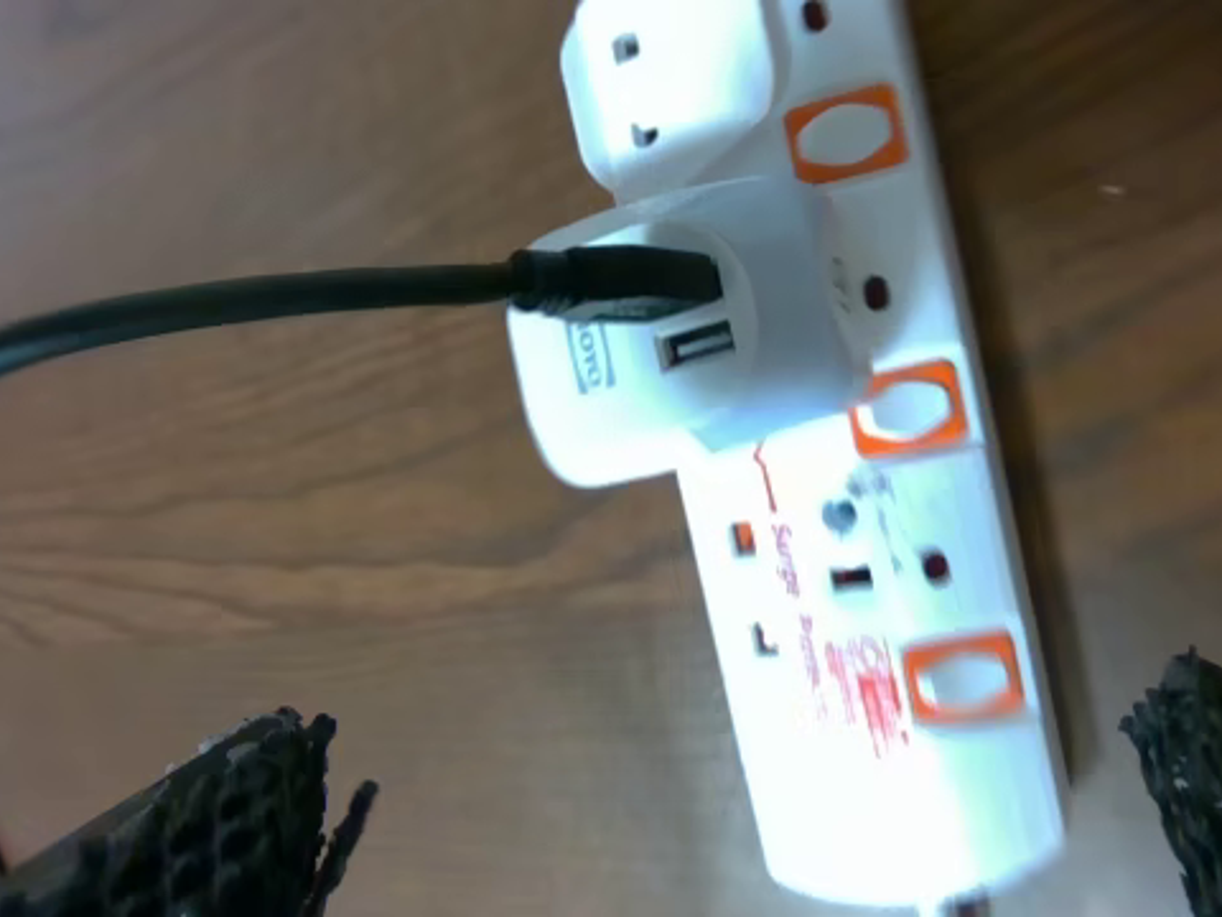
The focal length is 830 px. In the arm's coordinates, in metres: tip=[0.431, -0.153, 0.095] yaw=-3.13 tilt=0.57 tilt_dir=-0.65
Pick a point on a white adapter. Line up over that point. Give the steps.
White adapter: at (655, 393)
Spot straight below the gripper: (887, 593)
Gap right in the image ≈ -0.033 m
Gap up in the image ≈ 0.040 m
Image right, in the arm's axes = (cos(yaw), sin(yaw)) = (cos(-3.13), sin(-3.13)) = (-1.000, -0.012)
Image up, in the arm's axes = (-sin(yaw), cos(yaw)) = (0.012, -1.000)
Move = gap right * image right + gap up * image up = -0.033 * (-1.000, -0.012) + 0.040 * (0.012, -1.000) = (0.033, -0.040) m
Goal = tip + move = (0.431, -0.153) + (0.033, -0.040) = (0.464, -0.193) m
Distance to move = sqrt(0.033^2 + (-0.040)^2) = 0.052 m
Already lined up (within 0.02 m)? 0.052 >= 0.02, so no
